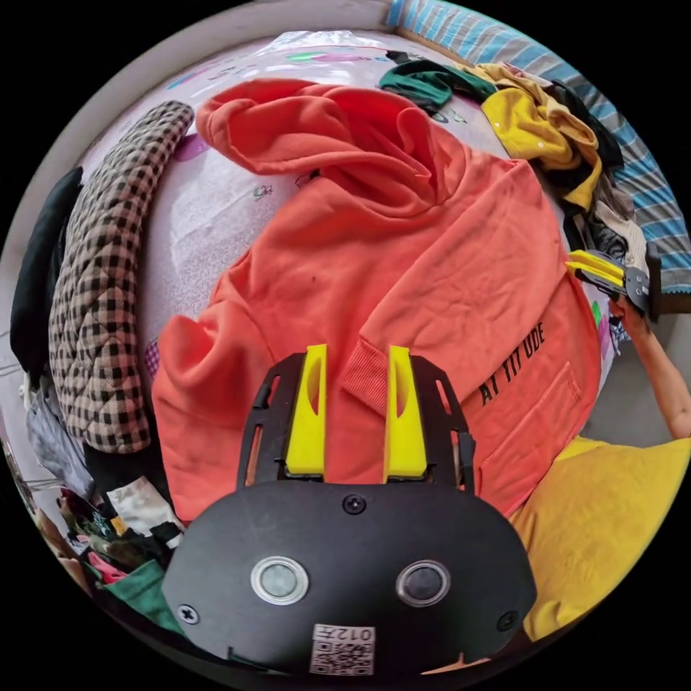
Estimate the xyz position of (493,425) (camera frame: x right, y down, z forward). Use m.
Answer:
(0.198, 0.100, 0.222)

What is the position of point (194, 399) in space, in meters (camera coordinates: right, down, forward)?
(-0.109, 0.034, 0.117)

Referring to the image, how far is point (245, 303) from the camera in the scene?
0.145 m

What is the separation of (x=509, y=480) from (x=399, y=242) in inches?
15.38

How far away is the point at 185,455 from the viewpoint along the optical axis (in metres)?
0.148

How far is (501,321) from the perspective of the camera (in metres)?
0.193

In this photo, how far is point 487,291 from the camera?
19.0cm

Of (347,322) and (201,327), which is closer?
(201,327)

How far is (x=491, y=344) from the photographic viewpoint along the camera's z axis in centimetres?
19.5

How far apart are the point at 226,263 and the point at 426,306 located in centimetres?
21.3

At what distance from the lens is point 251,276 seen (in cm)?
17.1

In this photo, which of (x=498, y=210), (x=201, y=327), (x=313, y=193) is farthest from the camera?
(x=498, y=210)

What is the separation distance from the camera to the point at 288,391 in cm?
8.9

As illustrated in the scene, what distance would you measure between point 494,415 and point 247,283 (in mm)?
334

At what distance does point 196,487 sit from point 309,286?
0.800 feet

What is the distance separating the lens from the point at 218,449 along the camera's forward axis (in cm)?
15.9

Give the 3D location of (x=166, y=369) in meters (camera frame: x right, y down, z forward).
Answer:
(-0.119, 0.012, 0.100)

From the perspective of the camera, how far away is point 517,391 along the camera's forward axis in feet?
0.736

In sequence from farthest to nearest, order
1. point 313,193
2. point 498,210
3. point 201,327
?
point 498,210
point 313,193
point 201,327

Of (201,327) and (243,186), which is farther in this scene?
(243,186)

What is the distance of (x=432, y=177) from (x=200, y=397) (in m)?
0.308

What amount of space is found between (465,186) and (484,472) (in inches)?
15.96

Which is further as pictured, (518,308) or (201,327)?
(518,308)
